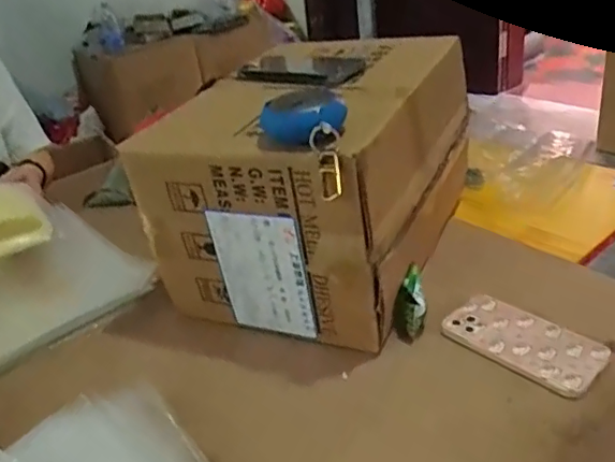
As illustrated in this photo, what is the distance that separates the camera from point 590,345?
1.988 feet

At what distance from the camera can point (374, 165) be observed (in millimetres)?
560

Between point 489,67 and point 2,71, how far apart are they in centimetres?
204.7

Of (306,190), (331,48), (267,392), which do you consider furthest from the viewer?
(331,48)

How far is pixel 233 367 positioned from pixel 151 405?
11.3cm

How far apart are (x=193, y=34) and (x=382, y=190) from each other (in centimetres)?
193.2

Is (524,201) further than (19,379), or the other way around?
(524,201)

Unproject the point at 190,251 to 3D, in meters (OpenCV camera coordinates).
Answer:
(-0.131, 0.024, 0.683)

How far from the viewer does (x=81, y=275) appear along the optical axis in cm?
90.9

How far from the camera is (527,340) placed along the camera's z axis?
63.0 cm

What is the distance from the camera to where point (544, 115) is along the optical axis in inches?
96.07

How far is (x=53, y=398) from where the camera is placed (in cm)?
76.2

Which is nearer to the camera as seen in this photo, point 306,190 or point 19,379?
point 306,190

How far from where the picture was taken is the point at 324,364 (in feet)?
2.137

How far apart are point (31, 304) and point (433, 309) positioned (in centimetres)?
56.6

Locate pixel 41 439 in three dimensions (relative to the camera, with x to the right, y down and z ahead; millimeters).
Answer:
(-241, 189, 551)

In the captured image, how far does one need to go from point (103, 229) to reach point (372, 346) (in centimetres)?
85.6

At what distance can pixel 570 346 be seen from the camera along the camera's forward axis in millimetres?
613

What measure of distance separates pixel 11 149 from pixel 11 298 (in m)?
0.446

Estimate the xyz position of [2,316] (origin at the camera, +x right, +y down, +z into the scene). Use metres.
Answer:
(-0.424, 0.119, 0.845)

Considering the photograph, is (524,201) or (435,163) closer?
(435,163)

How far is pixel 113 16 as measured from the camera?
2084 mm

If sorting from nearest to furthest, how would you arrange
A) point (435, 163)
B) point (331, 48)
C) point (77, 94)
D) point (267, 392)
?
point (267, 392)
point (435, 163)
point (331, 48)
point (77, 94)
